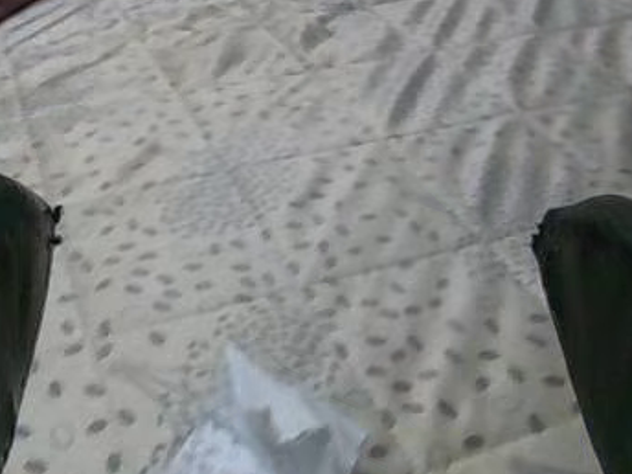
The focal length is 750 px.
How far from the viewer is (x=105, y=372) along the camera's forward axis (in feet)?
1.000

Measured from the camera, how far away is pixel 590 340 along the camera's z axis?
0.313ft

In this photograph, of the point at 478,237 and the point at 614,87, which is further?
the point at 614,87

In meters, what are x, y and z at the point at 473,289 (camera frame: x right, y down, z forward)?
(0.071, 0.024, 0.357)

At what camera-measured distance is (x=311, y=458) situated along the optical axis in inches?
9.53

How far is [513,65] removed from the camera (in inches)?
21.23

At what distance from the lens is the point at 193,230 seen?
1.233 feet

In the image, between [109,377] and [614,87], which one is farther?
[614,87]

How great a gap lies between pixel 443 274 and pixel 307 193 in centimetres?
8.7

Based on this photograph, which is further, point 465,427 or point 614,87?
point 614,87

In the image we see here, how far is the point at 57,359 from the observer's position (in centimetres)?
30.8

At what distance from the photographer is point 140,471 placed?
0.272 metres

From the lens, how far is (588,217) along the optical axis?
97 mm

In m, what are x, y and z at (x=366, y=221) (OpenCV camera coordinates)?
(0.025, -0.008, 0.391)

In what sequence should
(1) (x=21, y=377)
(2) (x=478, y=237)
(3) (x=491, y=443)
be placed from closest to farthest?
(1) (x=21, y=377), (3) (x=491, y=443), (2) (x=478, y=237)

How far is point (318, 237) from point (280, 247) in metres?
0.021

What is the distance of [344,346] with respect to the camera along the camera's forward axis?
0.324 metres

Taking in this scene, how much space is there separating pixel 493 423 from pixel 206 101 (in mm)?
276

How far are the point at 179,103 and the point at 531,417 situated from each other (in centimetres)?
28.8

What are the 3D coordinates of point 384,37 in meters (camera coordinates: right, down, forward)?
(0.051, -0.150, 0.565)

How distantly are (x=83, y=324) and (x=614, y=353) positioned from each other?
0.271 m

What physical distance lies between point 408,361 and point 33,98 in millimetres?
307

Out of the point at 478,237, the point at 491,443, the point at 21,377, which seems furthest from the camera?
the point at 478,237
